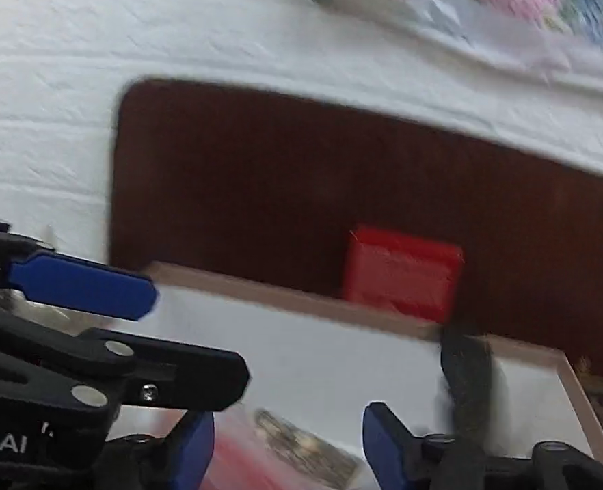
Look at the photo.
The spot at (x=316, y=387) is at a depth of 285 mm.
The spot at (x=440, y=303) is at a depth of 381 mm.
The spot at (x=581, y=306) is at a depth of 404 mm.
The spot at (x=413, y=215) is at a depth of 399 mm.
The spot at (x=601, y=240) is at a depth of 383 mm.
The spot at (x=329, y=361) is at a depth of 286 mm.
